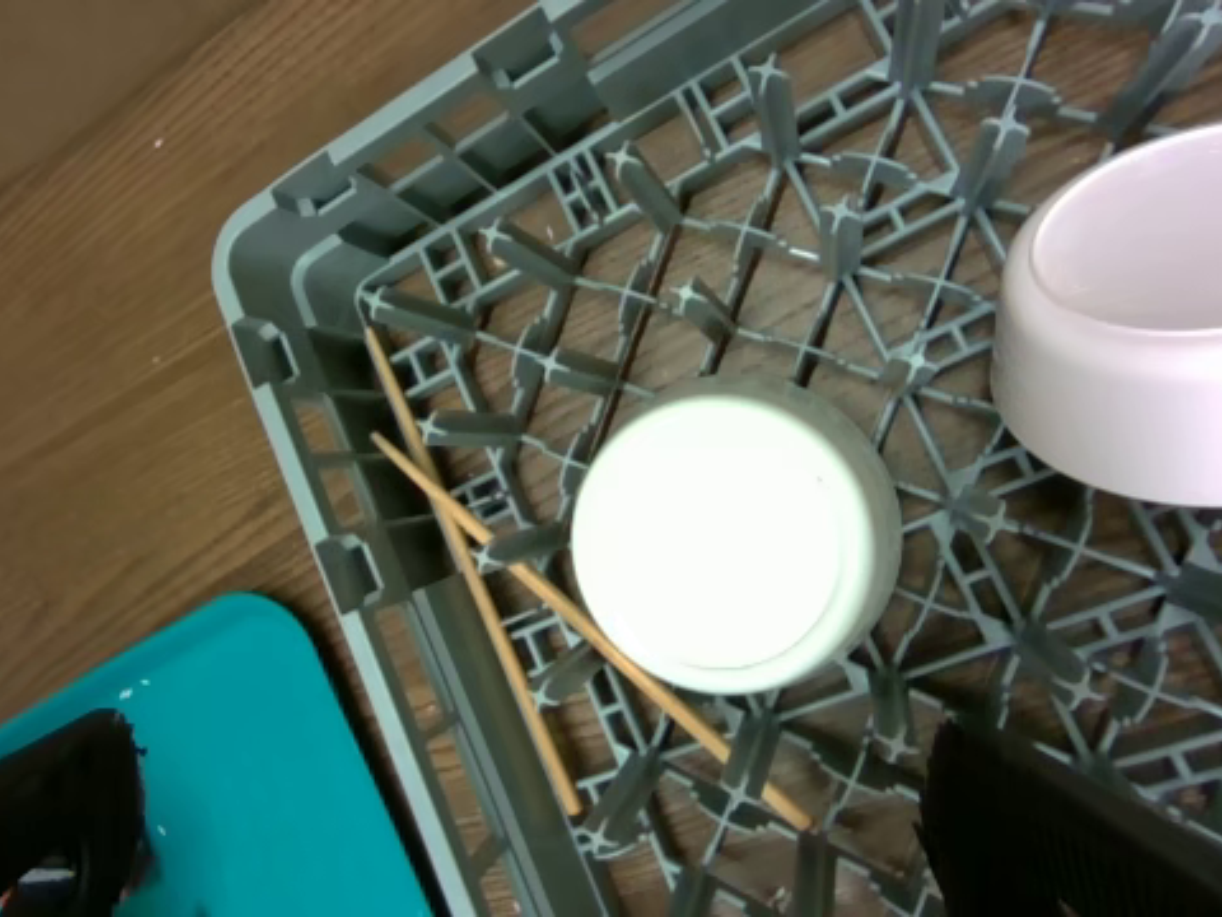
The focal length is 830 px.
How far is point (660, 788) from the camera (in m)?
0.368
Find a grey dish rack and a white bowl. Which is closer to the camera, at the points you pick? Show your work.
Grey dish rack: at (698, 187), depth ≈ 35.8 cm
White bowl: at (1174, 322), depth ≈ 20.8 cm
Comparison: 20.8 < 35.8
Closer: white bowl
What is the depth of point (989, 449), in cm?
30.9
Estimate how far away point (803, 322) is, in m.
0.344
